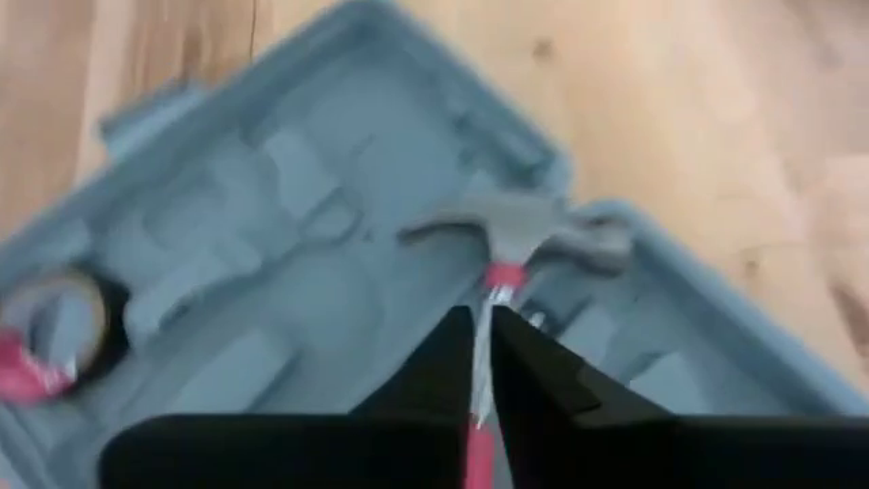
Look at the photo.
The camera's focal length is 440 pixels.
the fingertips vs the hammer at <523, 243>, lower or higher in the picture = Lower.
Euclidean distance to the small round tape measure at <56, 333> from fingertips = 0.155 meters.
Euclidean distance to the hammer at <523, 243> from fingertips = 0.048 meters.
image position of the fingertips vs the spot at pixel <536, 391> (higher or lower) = Higher.
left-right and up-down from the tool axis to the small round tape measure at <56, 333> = 0.147 meters left; 0.028 meters down.
